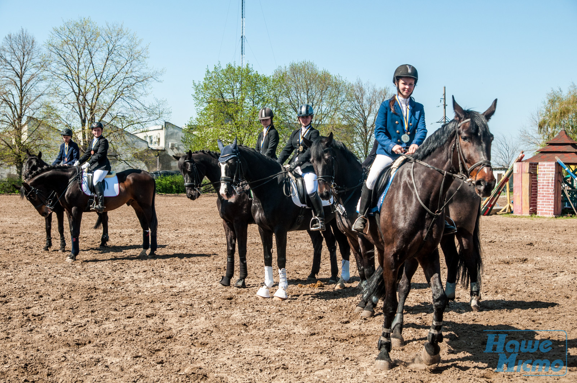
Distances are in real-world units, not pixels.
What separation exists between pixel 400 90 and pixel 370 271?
2553 millimetres

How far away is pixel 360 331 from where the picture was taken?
5.09m

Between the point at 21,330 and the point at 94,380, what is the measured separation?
2.08 meters

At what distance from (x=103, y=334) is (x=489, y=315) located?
16.3ft

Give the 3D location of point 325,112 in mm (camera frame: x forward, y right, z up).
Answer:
(43719, 3929, 8356)

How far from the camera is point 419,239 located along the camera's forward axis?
13.2 ft

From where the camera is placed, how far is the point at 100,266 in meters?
8.97

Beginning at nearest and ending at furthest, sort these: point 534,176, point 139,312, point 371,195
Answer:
1. point 371,195
2. point 139,312
3. point 534,176

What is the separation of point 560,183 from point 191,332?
17929mm

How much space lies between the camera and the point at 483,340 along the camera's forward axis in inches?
184

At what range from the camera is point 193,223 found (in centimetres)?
1686

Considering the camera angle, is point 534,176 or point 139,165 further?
point 139,165

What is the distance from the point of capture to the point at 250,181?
21.9 ft

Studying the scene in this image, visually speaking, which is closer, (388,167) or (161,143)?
(388,167)

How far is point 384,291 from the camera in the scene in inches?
205

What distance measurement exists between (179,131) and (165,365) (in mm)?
54605

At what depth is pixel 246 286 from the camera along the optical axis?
7402 millimetres

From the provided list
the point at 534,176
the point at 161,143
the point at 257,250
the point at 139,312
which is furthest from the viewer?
the point at 161,143

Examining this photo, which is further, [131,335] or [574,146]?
[574,146]

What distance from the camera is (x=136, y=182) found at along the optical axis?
1075cm

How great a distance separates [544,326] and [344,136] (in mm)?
37994

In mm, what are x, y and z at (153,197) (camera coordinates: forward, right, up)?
(10820, -3553, -171)

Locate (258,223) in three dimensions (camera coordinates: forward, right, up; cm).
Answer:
(689, -51, -54)
